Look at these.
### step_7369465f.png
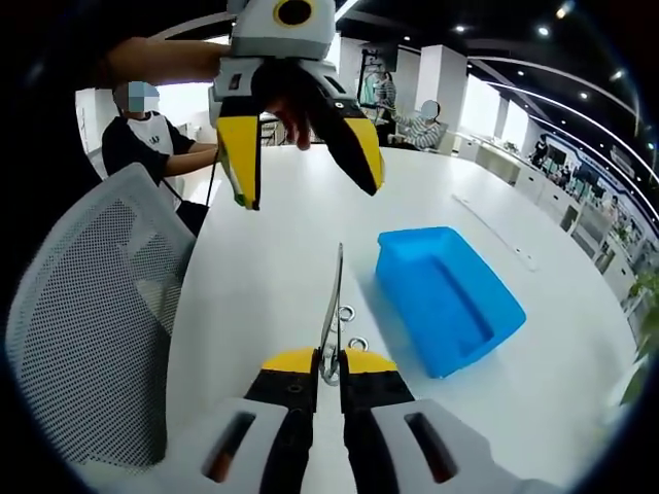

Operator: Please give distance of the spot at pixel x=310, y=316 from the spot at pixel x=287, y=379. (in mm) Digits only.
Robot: 141
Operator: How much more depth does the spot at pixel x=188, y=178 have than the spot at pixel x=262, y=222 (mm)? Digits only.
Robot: 2000
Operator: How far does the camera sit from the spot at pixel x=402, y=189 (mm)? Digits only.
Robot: 479
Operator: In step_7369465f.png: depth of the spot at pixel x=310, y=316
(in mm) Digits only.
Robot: 213
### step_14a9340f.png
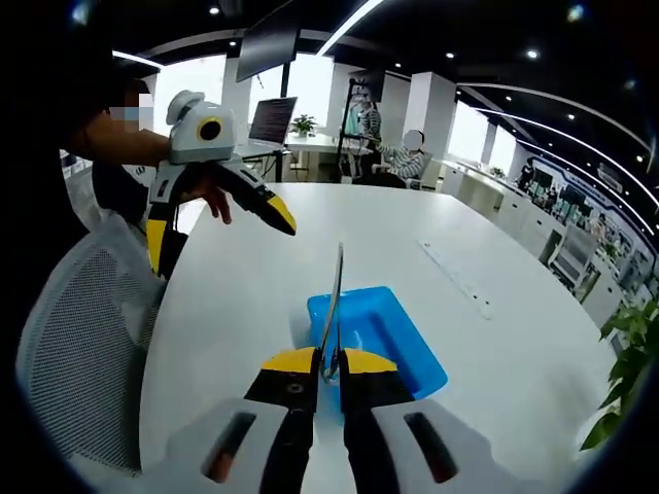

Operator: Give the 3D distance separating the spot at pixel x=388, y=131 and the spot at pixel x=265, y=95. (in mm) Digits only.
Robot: 2603
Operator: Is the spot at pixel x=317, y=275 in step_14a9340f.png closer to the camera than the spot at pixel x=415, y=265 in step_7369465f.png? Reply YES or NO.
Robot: NO
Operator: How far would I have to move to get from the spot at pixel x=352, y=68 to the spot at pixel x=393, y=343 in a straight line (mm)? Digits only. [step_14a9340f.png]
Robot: 4862
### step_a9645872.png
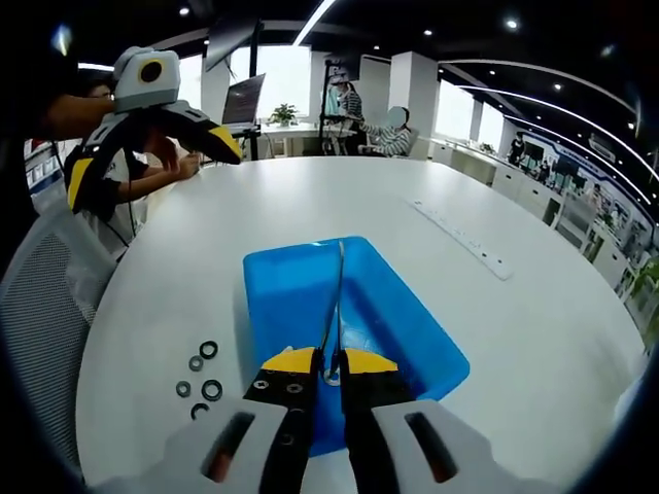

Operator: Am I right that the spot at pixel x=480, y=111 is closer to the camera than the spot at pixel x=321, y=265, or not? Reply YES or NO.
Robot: NO
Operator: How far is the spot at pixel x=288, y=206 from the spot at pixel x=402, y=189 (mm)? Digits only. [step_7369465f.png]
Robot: 270
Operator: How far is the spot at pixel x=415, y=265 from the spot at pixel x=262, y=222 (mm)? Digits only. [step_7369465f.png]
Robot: 240
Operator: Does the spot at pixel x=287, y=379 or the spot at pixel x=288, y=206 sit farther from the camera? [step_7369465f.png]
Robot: spot at pixel x=288, y=206
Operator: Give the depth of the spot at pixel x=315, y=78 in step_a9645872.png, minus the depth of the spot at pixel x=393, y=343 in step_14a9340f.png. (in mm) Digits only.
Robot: 2946
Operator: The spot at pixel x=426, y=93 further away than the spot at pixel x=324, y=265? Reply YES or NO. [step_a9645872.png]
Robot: YES
